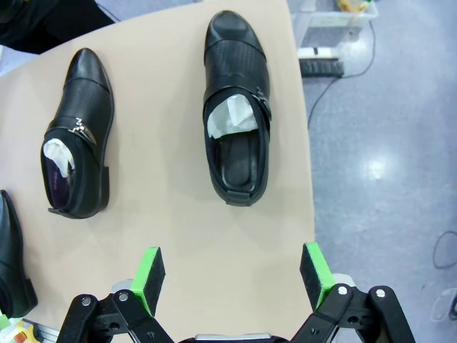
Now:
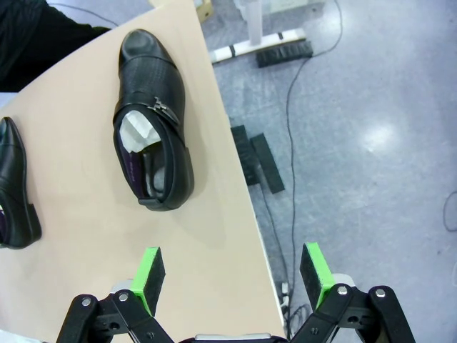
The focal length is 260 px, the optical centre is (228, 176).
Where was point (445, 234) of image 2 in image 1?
[432, 269]
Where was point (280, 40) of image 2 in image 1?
[315, 55]
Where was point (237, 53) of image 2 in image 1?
hidden
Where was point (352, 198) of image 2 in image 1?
[354, 221]
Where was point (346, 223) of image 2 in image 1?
[344, 244]
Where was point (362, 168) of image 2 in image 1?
[368, 194]
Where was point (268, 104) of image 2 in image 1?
hidden
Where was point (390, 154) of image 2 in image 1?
[396, 185]
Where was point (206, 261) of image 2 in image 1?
[255, 262]
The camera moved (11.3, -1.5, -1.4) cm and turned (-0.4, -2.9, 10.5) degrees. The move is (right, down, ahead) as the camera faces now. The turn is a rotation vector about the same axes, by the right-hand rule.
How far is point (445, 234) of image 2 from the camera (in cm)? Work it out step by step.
Same point in image 1: (432, 269)
Lens distortion: too large to triangulate
Depth by eye ~ 110.3 cm
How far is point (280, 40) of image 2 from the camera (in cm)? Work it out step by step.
Same point in image 1: (315, 55)
Lens distortion: too large to triangulate
Depth by eye ~ 114.6 cm
